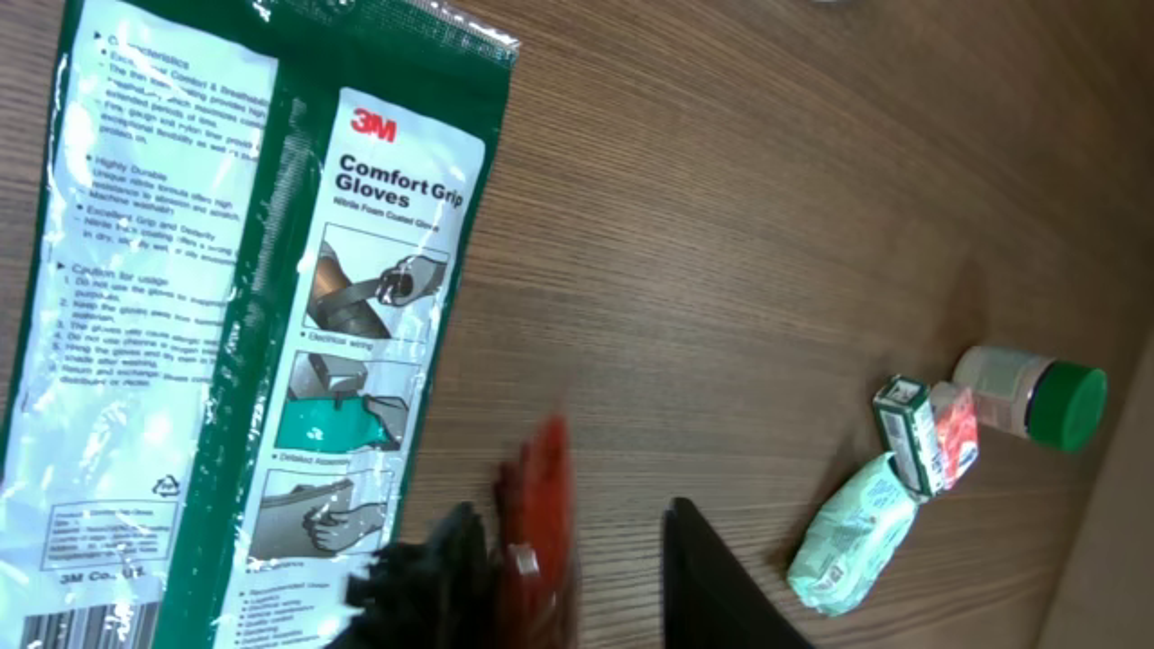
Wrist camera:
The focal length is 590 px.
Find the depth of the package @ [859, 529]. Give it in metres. 0.405
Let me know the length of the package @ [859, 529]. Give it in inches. 4.4
